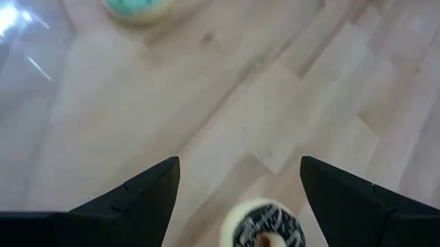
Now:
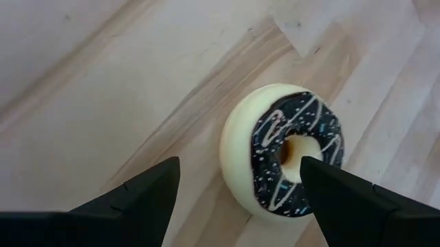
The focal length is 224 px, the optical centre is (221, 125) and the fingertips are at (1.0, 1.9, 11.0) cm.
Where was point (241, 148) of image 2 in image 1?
[228, 245]
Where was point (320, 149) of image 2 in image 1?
[286, 244]
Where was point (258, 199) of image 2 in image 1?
out of view
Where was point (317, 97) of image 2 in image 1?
[277, 207]
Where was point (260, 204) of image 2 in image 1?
out of view
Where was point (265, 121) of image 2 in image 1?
[241, 226]
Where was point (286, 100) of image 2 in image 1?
[255, 211]
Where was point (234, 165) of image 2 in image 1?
out of view
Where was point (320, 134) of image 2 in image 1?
[283, 234]
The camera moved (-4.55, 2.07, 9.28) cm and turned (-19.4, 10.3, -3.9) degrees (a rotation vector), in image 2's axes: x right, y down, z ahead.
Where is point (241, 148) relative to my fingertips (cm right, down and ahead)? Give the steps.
Match in image 1: (228, 245)
Lens distortion: small
With the camera's turn undone = (228, 245) rotated by (19.4, -10.3, 3.9) degrees = (184, 159)
Shift in x = 184 - 241 = -57 px
Pixels from centre = 184 - 221 = -37 px
Depth = (focal length * move right - pixels from centre * move ahead) / shift = (224 * (-4.55) - (-37) * 9.28) / (-57) = (-1019.2 - (-343.36)) / (-57) = -675.84 / (-57) = 11.9 cm
Right of the camera = (x - centre x) * depth / focal length = (241 - 221) * 11.9 / 224 = 1.1 cm
Down from the camera = (y - centre y) * depth / focal length = (148 - 125) * 11.9 / 224 = 1.2 cm
From the fingertips = (right, down, depth) - fingertips = (1.1, 1.2, 11.9) - (1.0, 1.9, 11.0) = (0.1, -0.7, 0.9) cm
Is that point where the fingertips would close? maybe
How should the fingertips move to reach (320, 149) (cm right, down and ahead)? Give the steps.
Match in image 1: (286, 244)
Lens distortion: small
With the camera's turn undone = (286, 244) rotated by (19.4, -10.3, 3.9) degrees = (235, 159)
Shift in x = 235 - 320 = -85 px
Pixels from centre = 235 - 221 = 14 px
Depth = (focal length * move right - pixels from centre * move ahead) / shift = (224 * (-4.55) - 14 * 9.28) / (-85) = (-1019.2 - 129.92) / (-85) = -1149.12 / (-85) = 13.5 cm
Right of the camera = (x - centre x) * depth / focal length = (320 - 221) * 13.5 / 224 = 6.0 cm
Down from the camera = (y - centre y) * depth / focal length = (149 - 125) * 13.5 / 224 = 1.4 cm
From the fingertips = (right, down, depth) - fingertips = (6.0, 1.4, 13.5) - (1.0, 1.9, 11.0) = (5.0, -0.5, 2.5) cm
Is that point where the fingertips would close? no
